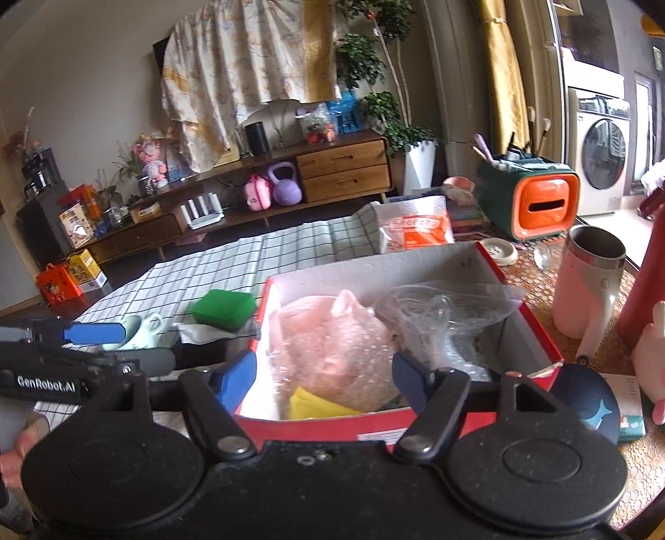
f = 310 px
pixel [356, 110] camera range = 1758 mm
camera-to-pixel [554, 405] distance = 60 mm
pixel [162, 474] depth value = 43 mm
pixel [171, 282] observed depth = 683 mm
